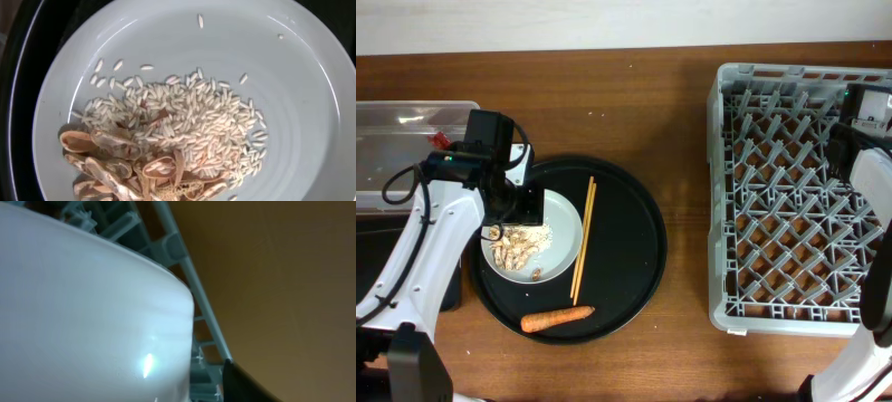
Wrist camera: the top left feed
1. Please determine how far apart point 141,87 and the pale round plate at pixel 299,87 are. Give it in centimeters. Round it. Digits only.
9
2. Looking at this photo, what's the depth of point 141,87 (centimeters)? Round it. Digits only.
20
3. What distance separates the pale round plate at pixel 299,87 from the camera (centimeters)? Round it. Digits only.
19
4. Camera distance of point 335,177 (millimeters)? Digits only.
195
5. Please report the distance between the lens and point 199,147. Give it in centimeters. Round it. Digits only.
19
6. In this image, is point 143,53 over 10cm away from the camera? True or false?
true
